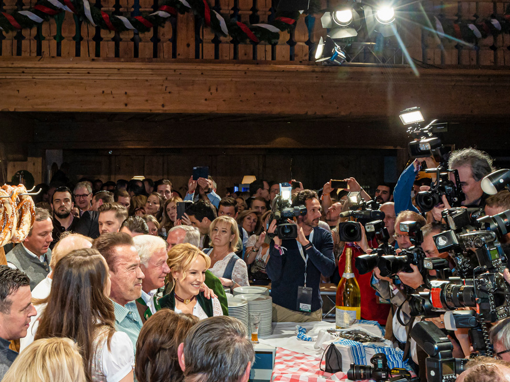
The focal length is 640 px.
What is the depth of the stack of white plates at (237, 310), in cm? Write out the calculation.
Edges: (227, 295), (246, 326)
Real size: about 21.6 cm
Apparent size = sqrt((246 - 227)^2 + (326 - 295)^2) = 36 px
Depth = focal length * real size / apparent size = 640 * 21.6 / 36 = 384.0 cm
